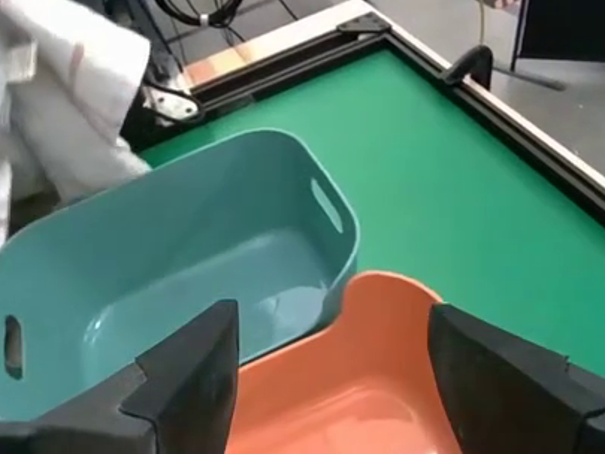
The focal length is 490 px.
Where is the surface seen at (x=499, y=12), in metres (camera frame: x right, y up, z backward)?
(0.956, 1.041, -2.390)

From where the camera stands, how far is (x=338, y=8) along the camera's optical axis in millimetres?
817

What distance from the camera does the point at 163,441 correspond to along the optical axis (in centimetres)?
6.1

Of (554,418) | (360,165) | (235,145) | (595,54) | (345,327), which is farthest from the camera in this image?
(595,54)

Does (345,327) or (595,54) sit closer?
(345,327)

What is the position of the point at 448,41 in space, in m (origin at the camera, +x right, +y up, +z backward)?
(0.687, 0.875, -2.313)

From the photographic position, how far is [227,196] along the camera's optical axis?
0.477 metres

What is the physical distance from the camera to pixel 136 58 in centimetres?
35.9

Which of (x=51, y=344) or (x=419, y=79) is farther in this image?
(x=419, y=79)

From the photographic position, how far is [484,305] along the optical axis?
0.409 meters

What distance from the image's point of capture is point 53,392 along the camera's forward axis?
36.9cm

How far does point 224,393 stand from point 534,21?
7.186 feet

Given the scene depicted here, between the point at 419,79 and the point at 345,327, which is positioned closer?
the point at 345,327

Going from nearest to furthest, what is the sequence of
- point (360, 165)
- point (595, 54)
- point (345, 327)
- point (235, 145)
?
point (345, 327) → point (235, 145) → point (360, 165) → point (595, 54)

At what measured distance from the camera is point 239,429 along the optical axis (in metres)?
0.370

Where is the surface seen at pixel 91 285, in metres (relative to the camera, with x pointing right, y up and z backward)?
(-0.209, -0.059, -0.473)

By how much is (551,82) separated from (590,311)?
74.91 inches

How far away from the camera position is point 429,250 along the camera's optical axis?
1.502 feet

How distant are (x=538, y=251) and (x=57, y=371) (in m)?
0.428

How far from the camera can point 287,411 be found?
1.227ft

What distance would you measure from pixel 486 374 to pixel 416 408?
305 millimetres

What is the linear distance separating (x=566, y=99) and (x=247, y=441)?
1.994 metres

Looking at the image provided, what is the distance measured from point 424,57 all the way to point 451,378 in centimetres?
62.8
